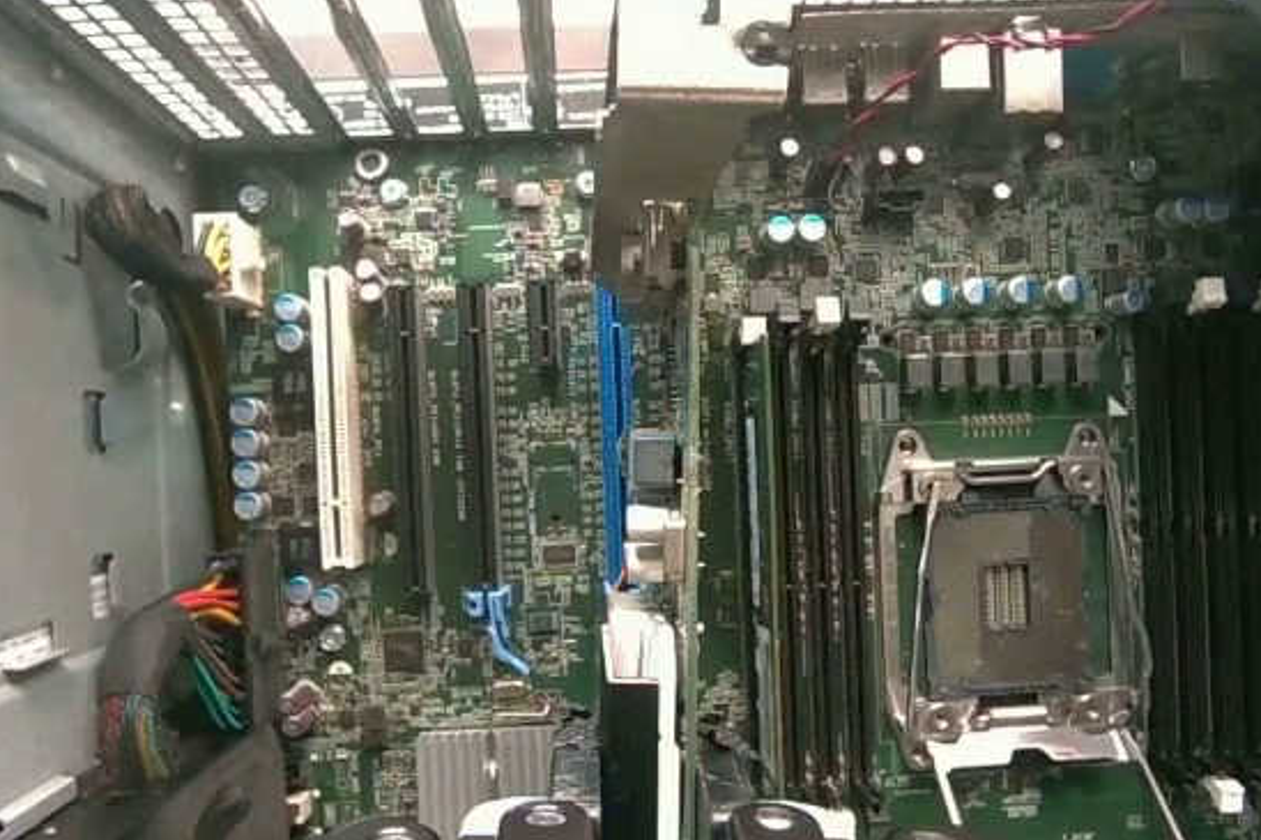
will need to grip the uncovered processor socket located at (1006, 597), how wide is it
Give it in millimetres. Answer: Width-wise, the uncovered processor socket located at (1006, 597) comes in at 76 millimetres.
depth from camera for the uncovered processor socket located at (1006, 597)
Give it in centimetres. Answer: In this image, the depth of the uncovered processor socket located at (1006, 597) is roughly 27.4 centimetres.
